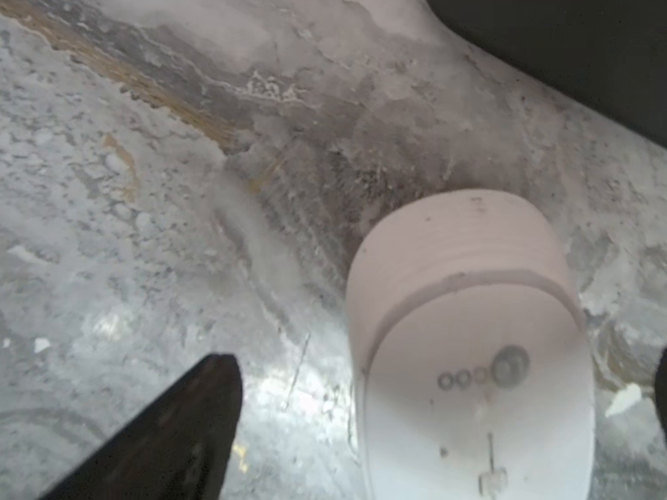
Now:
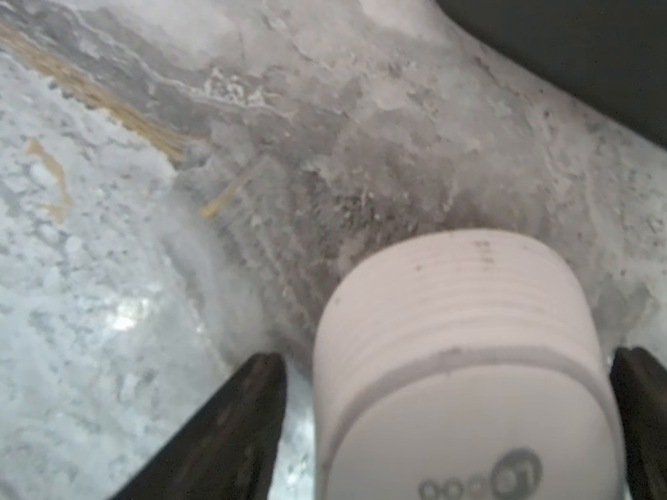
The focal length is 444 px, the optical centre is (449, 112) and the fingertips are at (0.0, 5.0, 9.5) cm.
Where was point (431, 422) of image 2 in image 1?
[444, 329]
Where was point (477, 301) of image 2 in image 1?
[475, 239]
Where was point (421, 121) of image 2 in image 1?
[423, 108]
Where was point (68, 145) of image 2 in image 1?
[137, 138]
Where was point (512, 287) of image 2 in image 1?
[501, 228]
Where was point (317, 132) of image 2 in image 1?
[339, 120]
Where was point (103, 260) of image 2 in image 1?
[167, 232]
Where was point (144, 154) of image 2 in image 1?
[199, 143]
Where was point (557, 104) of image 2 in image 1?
[530, 90]
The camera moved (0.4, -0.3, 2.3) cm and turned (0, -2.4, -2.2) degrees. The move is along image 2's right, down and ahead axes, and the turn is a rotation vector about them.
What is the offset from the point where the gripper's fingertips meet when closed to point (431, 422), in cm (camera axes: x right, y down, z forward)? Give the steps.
Match in image 1: (444, 329)
Lens distortion: small
Without the rotation = (444, 329) rotated by (0, 2.4, 2.2) degrees = (454, 329)
Shift in y = 329 − 422 = -93 px
Pixels from centre = 329 − 112 = 217 px
Depth = (focal length × move down − pixels from centre × move ahead) / shift = (444 × (-0.3) − 217 × 2.3) / (-93) = (-133.2 − 499.1) / (-93) = -632.3 / (-93) = 6.8 cm
Right of the camera ≈ -0.3 cm
Down from the camera ≈ 4.5 cm
From the fingertips = (right, down, depth) − fingertips = (-0.3, 4.5, 6.8) − (0.0, 5.0, 9.5) = (-0.3, -0.5, -2.7) cm
Would the fingertips close on that exact spot? maybe
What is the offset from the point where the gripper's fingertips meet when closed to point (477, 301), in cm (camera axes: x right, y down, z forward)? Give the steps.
Match in image 1: (475, 239)
Lens distortion: small
Without the rotation = (475, 239) rotated by (0, 2.4, 2.2) degrees = (489, 241)
Shift in y = 241 − 301 = -60 px
Pixels from centre = 241 − 112 = 129 px
Depth = (focal length × move down − pixels from centre × move ahead) / shift = (444 × (-0.3) − 129 × 2.3) / (-60) = (-133.2 − 296.7) / (-60) = -429.9 / (-60) = 7.2 cm
Right of the camera ≈ 0.5 cm
Down from the camera ≈ 2.9 cm
From the fingertips = (right, down, depth) − fingertips = (0.5, 2.9, 7.2) − (0.0, 5.0, 9.5) = (0.5, -2.1, -2.3) cm
Would the fingertips close on that exact spot? no
